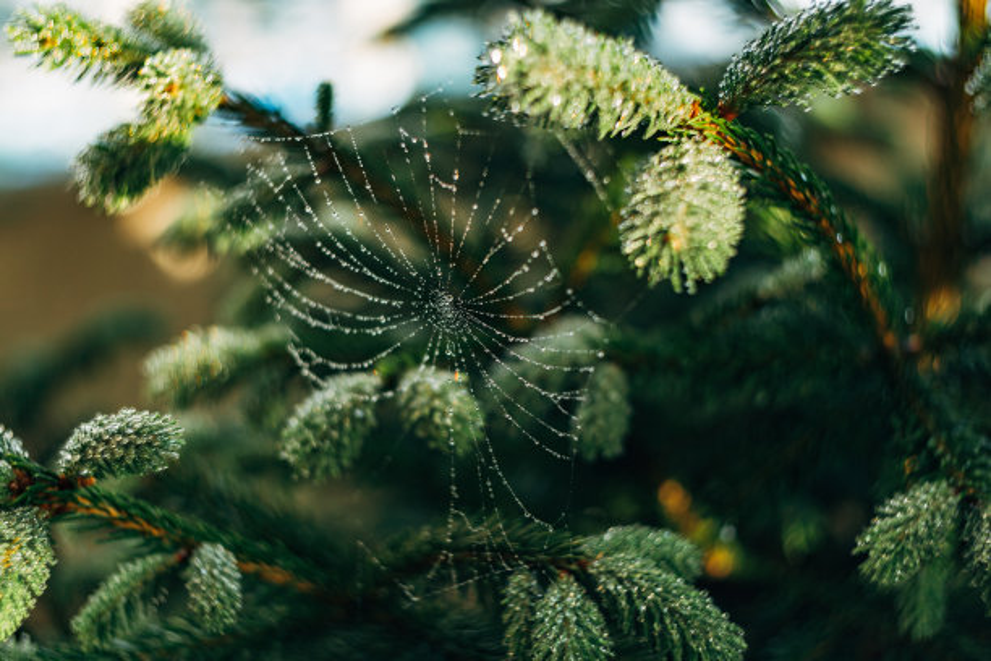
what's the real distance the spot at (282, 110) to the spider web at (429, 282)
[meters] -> About 0.073 meters apart.
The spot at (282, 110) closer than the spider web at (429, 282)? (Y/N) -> Y
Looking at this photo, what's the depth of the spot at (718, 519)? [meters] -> It's roughly 0.230 meters from the lens.
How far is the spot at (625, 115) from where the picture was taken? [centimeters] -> 14.7 centimeters, roughly.
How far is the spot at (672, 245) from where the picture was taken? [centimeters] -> I'd say 14.9 centimeters.
